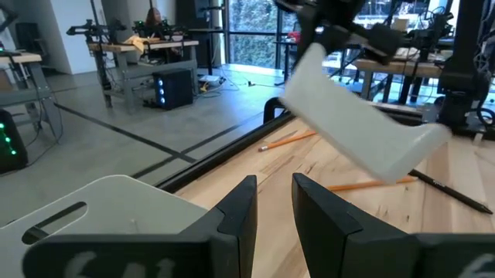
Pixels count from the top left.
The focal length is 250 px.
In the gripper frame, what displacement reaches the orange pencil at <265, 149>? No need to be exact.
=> Right 2 cm; down 14 cm; forward 40 cm
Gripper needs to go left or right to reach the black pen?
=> Right
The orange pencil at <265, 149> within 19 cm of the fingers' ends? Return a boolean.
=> False
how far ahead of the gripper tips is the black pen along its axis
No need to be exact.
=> 25 cm
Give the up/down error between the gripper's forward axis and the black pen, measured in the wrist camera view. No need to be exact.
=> Down 15 cm
